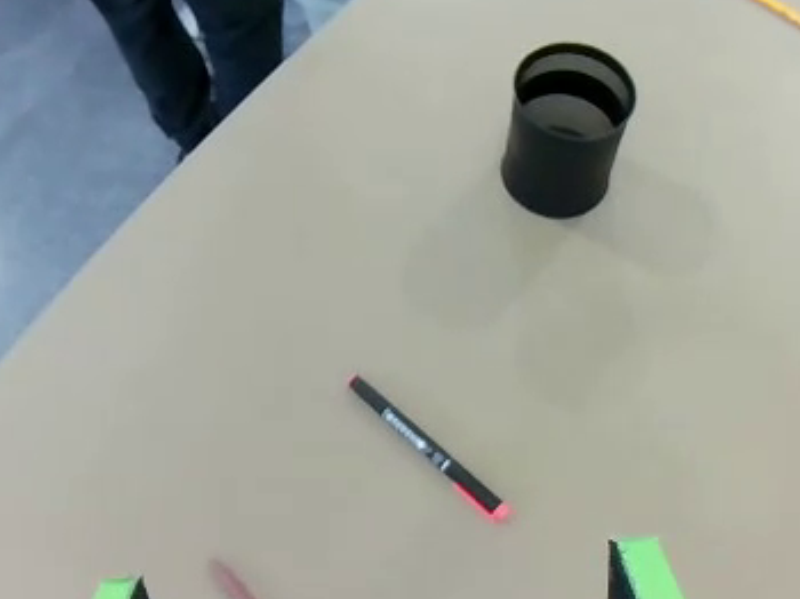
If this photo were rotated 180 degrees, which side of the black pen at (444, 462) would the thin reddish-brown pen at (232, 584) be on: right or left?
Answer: right
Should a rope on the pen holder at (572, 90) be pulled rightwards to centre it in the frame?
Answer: no
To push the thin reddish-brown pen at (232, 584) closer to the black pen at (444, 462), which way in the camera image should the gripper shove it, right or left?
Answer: right
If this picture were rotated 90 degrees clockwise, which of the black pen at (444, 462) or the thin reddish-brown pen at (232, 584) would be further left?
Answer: the thin reddish-brown pen
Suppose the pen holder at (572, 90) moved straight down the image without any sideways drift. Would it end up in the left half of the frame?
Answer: no
